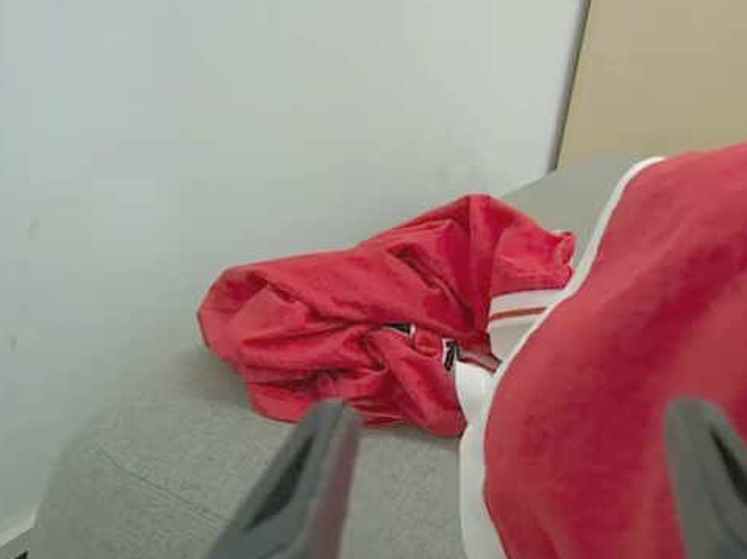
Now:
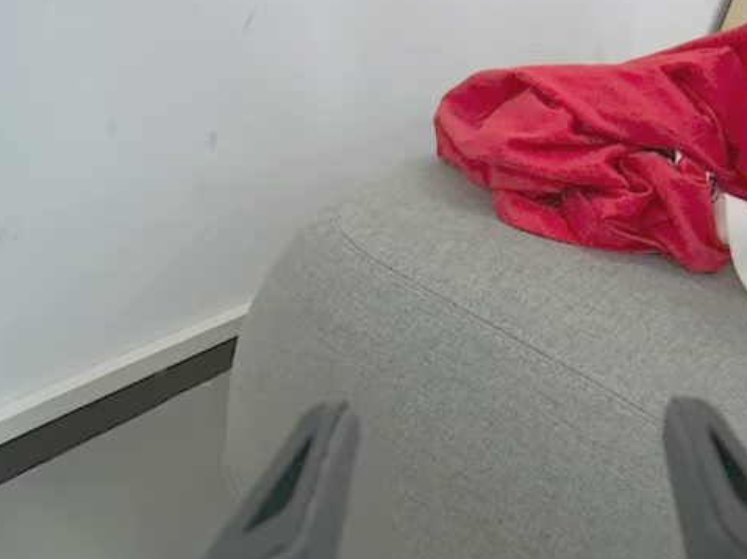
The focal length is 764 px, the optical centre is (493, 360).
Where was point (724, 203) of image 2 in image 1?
[455, 371]
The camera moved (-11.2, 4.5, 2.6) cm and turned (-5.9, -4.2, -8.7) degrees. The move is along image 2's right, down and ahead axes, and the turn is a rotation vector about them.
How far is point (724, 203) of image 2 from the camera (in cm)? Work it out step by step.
Match in image 1: (455, 371)
Lens distortion: small
With the camera's turn undone = (455, 371) rotated by (5.9, 4.2, 8.7) degrees = (516, 291)
Parallax in x = 516 - 724 = -208 px
Pixels from centre = 516 - 493 = 23 px
Depth = (focal length · move right - pixels from centre · move ahead) / parallax = (764 · (-11.2) - 23 · 2.6) / (-208) = (-8556.8 - 59.8) / (-208) = -8616.6 / (-208) = 41.4 cm
